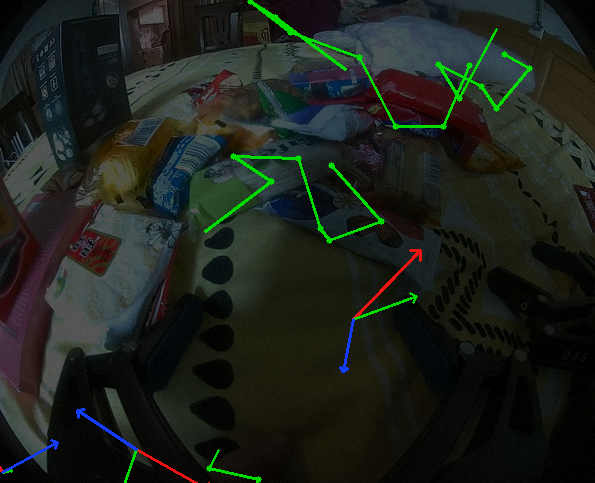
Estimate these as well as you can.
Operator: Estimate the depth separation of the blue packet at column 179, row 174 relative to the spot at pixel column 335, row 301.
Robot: I'd say 2.9 centimetres.
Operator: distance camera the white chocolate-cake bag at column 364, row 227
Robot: 9.9 centimetres.
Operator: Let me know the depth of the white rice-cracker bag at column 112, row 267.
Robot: The white rice-cracker bag at column 112, row 267 sits about 8.1 centimetres away.
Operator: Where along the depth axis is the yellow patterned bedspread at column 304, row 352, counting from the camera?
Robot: The camera is 7.3 centimetres from the yellow patterned bedspread at column 304, row 352.
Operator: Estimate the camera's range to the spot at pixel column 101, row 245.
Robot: I'd estimate 8.8 centimetres.
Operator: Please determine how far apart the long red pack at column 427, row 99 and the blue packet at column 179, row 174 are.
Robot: Straight line: 17.4 centimetres.
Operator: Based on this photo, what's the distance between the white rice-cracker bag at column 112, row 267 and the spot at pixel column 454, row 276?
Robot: About 16.7 centimetres.
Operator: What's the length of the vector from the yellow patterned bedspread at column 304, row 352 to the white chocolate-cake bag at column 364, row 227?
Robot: My estimate is 5.9 centimetres.
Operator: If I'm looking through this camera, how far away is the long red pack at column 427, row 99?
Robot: That's 12.2 centimetres.
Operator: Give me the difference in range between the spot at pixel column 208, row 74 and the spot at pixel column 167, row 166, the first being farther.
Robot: 23.4 centimetres more distance.
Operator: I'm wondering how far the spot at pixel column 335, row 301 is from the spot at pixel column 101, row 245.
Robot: 11.8 centimetres or so.
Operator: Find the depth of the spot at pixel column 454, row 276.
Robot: Roughly 9.4 centimetres.
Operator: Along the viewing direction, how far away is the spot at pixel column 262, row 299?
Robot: About 8.8 centimetres.
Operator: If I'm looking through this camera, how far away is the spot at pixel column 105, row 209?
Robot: Close to 11.9 centimetres.
